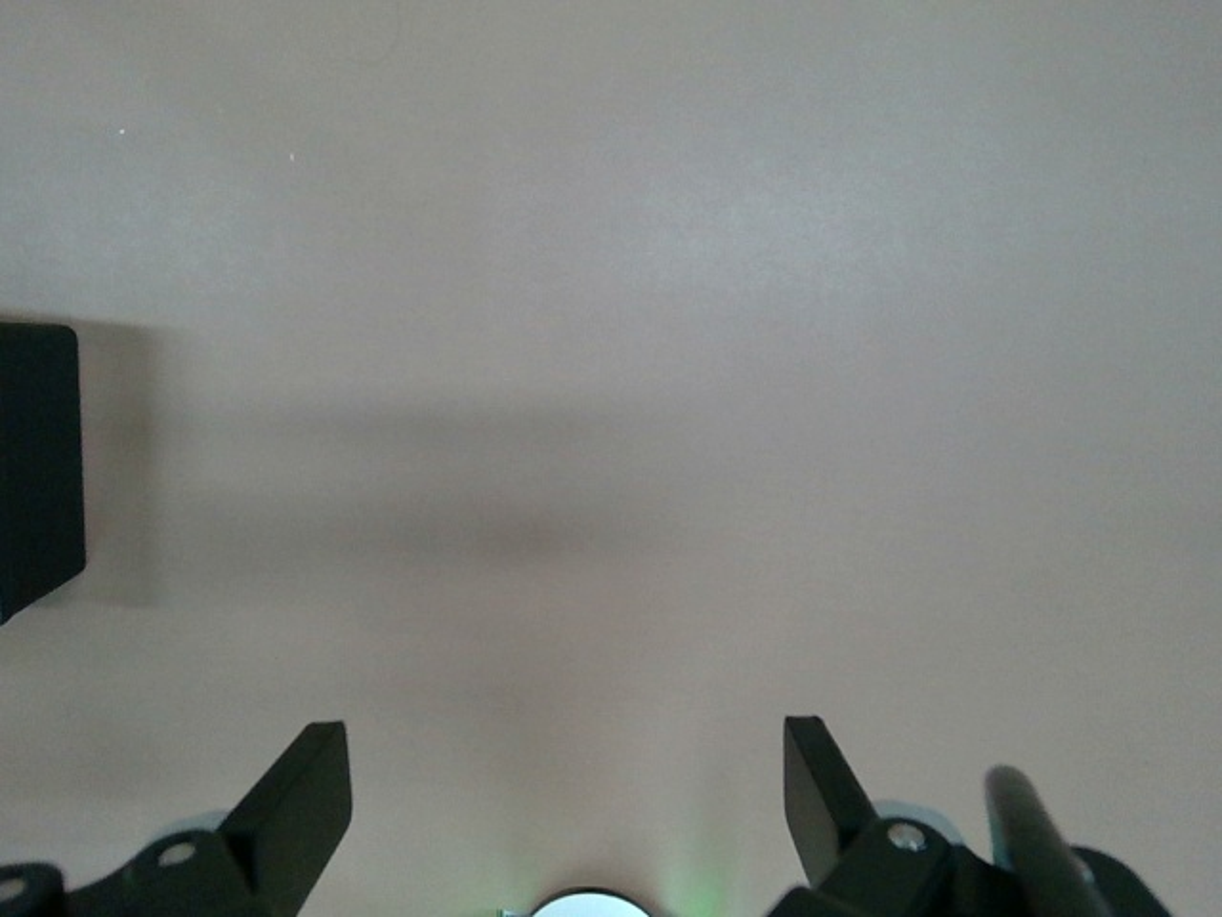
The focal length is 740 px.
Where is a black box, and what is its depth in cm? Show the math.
Position in the image: (41, 363)
Edge pixels: (42, 325), (42, 595)
Size in pixels = 595 - 325 = 270 px
True size ~ 22.0 cm
Distance = focal length * true size / size in pixels = 740 * 22.0 / 270 = 60.3 cm
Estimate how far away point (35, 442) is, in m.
0.57
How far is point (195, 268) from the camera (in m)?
0.61
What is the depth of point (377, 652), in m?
0.67
